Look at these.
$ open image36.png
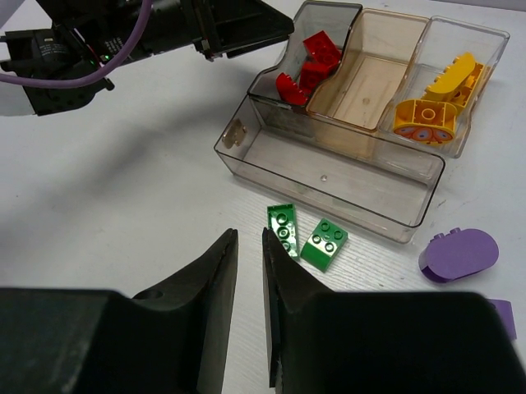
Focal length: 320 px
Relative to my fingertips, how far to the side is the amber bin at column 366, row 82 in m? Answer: 0.141 metres right.
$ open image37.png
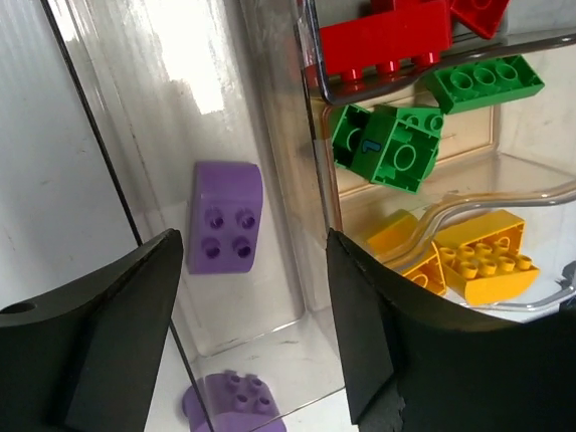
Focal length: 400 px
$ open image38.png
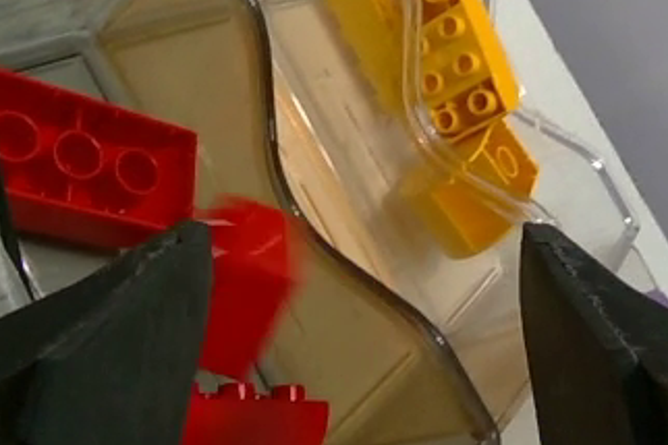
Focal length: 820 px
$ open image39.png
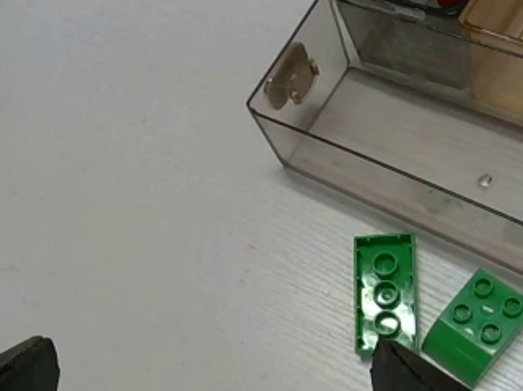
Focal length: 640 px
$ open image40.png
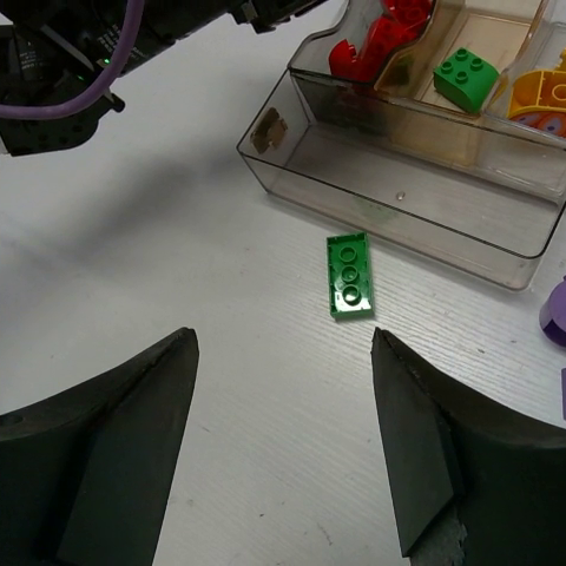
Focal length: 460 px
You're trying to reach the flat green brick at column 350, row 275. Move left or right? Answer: Right.
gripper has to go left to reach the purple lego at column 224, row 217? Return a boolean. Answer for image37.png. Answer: True
